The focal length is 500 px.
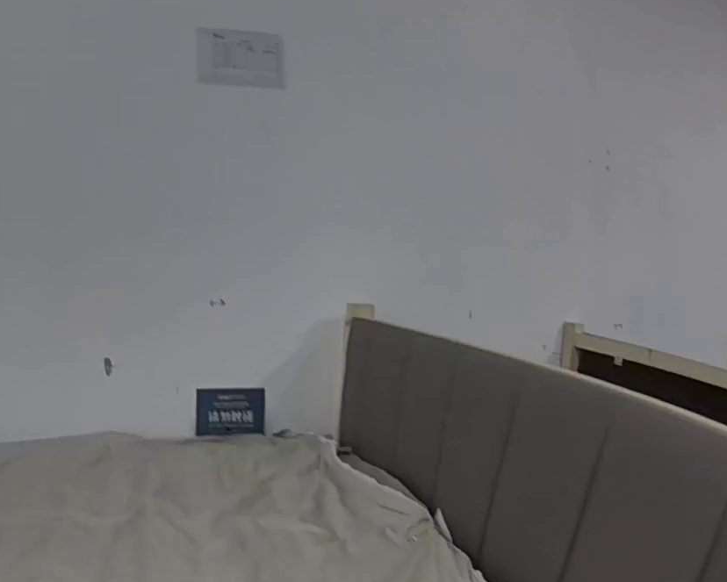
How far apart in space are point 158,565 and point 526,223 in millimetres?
1412

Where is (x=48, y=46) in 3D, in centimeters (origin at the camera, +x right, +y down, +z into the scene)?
(-69.5, -66.1, 99.4)

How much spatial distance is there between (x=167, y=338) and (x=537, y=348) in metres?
1.15

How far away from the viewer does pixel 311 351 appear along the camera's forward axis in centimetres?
128.5

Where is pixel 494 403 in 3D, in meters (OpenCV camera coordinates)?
(0.186, 0.143, 0.677)

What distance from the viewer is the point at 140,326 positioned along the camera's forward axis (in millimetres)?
1104

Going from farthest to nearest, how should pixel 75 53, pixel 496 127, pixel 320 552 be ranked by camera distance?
pixel 496 127
pixel 75 53
pixel 320 552

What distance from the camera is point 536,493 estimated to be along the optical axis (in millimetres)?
564

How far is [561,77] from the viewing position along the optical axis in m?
1.64

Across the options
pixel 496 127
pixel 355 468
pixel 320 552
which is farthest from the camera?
pixel 496 127

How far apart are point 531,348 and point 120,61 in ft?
4.67

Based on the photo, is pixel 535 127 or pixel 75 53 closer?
pixel 75 53

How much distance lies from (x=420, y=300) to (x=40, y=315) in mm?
994

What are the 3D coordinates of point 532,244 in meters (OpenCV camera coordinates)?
(0.543, -0.162, 1.584)

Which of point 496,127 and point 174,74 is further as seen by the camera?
point 496,127

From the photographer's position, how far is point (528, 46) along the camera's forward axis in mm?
1580

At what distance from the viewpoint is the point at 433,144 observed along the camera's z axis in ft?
4.67

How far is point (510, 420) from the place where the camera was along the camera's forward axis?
2.092ft

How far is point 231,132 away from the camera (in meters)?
1.19

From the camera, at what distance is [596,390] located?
0.53 meters

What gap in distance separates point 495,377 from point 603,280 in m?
1.27

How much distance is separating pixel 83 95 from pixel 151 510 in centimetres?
97.3

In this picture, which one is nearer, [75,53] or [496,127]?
[75,53]
